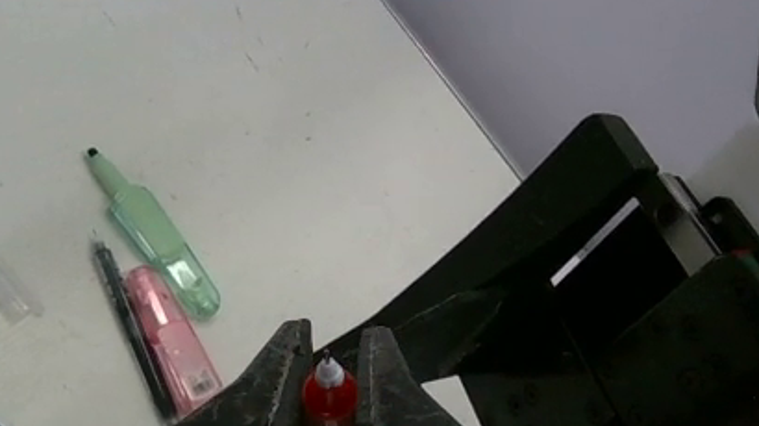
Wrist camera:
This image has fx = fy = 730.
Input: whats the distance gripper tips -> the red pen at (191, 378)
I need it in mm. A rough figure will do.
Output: Distance is 258 millimetres.
